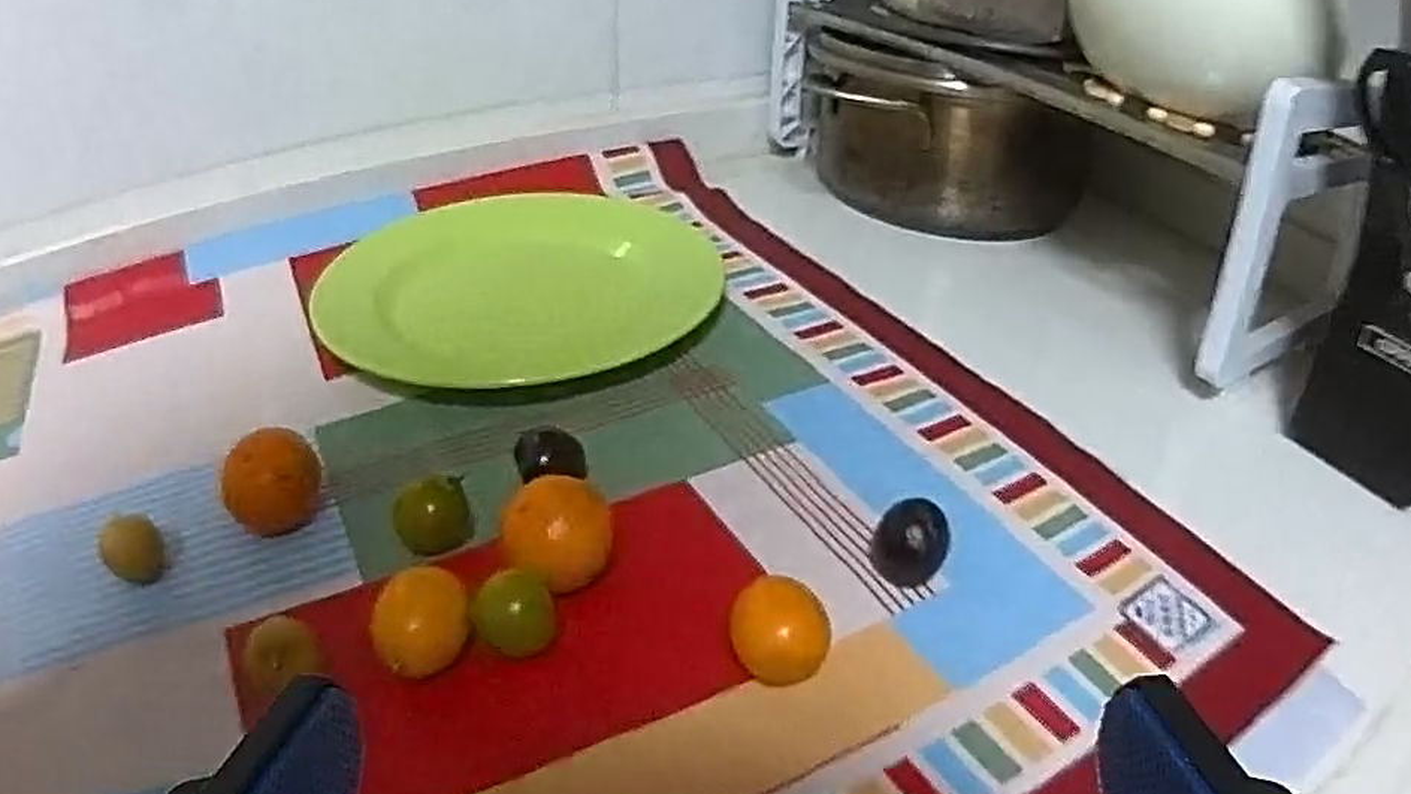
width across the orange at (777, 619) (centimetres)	3
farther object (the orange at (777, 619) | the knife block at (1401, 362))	knife block
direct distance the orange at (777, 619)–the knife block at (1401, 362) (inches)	12
